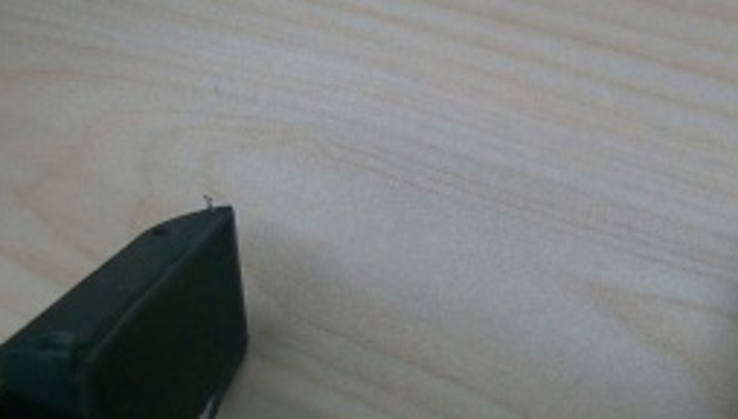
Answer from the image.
Do you think the spot at pixel (338, 4) or the spot at pixel (1, 318) is closer to the camera? Answer in JSON.
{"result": "spot at pixel (1, 318)"}
Tell me how far into the scene the spot at pixel (71, 141) sits, measured from the camera. Use centimetres. Answer in JSON.
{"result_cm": 12.8}
how much further is the spot at pixel (602, 100) than the spot at pixel (690, 365) from the cam
Use centimetres. Answer in JSON.
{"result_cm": 2.4}
How far from the spot at pixel (338, 4) is the spot at pixel (443, 225)? Use centimetres. Answer in JSON.
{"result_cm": 5.7}
What depth does the camera see the spot at pixel (443, 225) at? Use centimetres. Answer in JSON.
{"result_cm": 10.9}
Compute the depth of the spot at pixel (538, 376) in camera coordinates. Use centimetres. Answer in JSON.
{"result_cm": 9.6}
